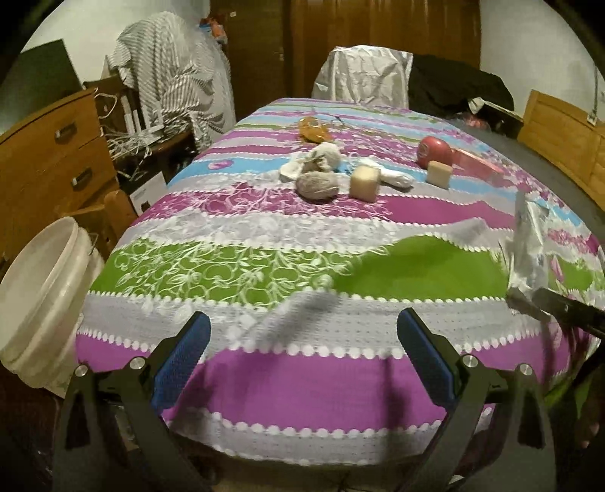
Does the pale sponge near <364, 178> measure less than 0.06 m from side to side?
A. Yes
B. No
A. Yes
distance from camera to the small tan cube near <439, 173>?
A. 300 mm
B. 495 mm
A. 300 mm
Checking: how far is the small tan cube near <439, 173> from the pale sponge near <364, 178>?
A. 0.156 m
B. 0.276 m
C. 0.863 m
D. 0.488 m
A. 0.156 m
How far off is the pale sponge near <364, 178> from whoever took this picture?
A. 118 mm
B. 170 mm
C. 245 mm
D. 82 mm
C. 245 mm
